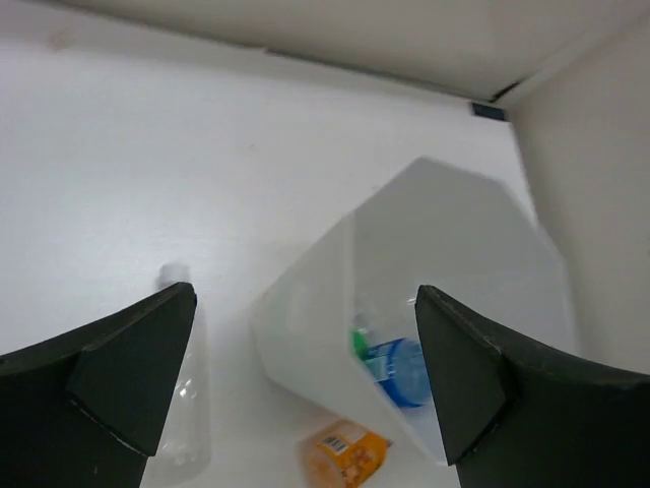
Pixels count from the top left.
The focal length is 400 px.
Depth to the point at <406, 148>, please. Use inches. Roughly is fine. The point at <406, 148> sits about 27 inches away.
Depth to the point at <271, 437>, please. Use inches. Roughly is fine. The point at <271, 437> sits about 18 inches away.
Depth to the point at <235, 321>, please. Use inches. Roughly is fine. The point at <235, 321> sits about 19 inches away.
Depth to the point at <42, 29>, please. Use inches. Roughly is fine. The point at <42, 29> sits about 19 inches away.
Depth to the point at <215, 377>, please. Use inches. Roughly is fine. The point at <215, 377> sits about 18 inches away.
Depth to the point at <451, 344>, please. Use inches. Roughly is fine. The point at <451, 344> sits about 4 inches away.
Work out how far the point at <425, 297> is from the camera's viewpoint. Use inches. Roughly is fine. 5 inches.
